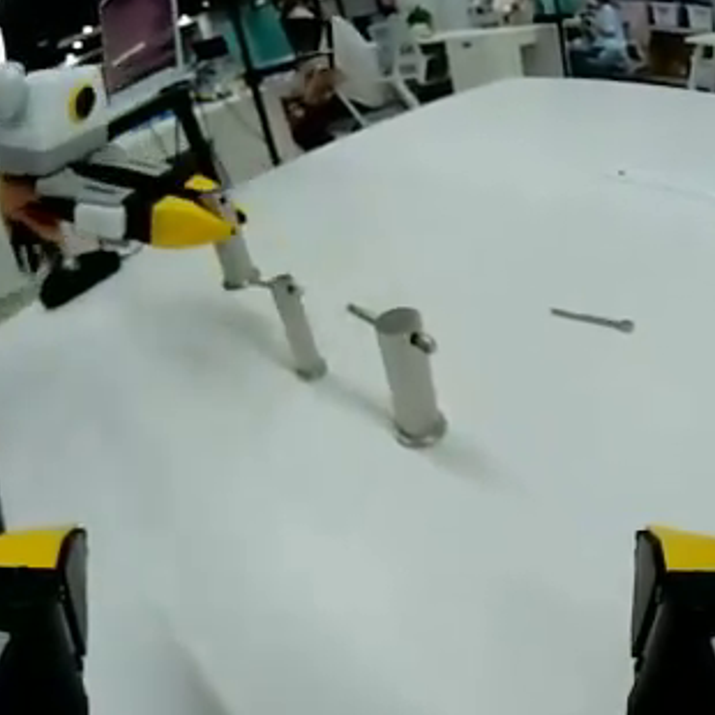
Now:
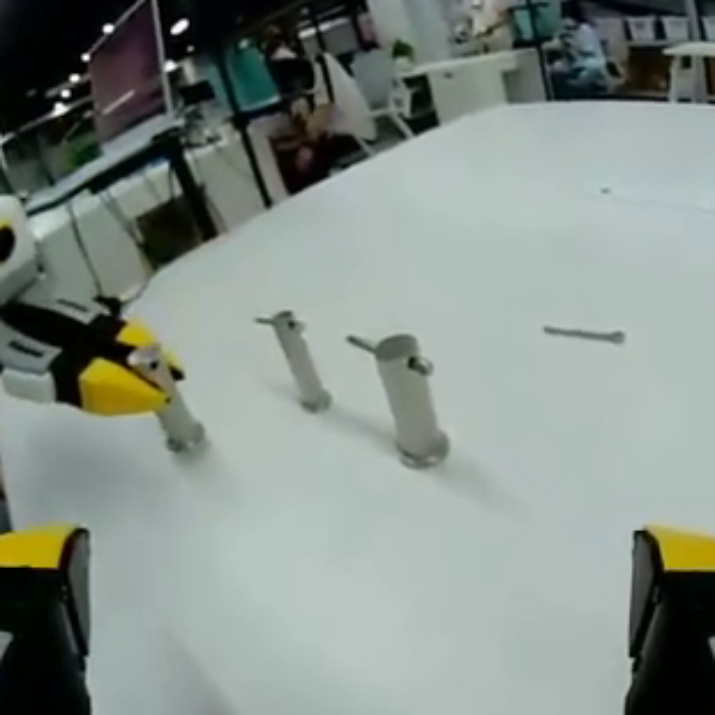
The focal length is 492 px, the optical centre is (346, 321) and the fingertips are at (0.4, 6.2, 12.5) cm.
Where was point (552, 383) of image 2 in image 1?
[557, 367]
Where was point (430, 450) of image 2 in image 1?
[427, 430]
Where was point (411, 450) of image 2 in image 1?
[408, 429]
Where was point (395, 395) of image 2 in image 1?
[394, 370]
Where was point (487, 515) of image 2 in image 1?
[486, 499]
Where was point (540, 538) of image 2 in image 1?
[538, 527]
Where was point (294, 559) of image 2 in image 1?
[280, 536]
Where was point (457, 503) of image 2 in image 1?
[455, 485]
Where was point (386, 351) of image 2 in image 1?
[387, 324]
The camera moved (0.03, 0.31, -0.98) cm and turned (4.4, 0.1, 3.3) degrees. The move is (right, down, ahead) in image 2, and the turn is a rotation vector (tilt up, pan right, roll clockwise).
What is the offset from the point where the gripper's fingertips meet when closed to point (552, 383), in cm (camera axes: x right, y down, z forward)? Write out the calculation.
In image 1: (557, 367)
Lens distortion: too large to triangulate
Estimated depth ≈ 24.8 cm
Right of the camera ≈ 11.2 cm
Down from the camera ≈ 3.4 cm
Offset = (right, down, depth) - fingertips = (11.2, 3.4, 24.8) - (0.4, 6.2, 12.5) = (10.8, -2.8, 12.3) cm
Would the fingertips close on that exact spot? no
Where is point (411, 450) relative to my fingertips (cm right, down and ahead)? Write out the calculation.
In image 1: (408, 429)
Lens distortion: too large to triangulate
Estimated depth ≈ 22.7 cm
Right of the camera ≈ 3.1 cm
Down from the camera ≈ 6.2 cm
Offset = (right, down, depth) - fingertips = (3.1, 6.2, 22.7) - (0.4, 6.2, 12.5) = (2.7, 0.0, 10.2) cm
Would the fingertips close on that exact spot? no
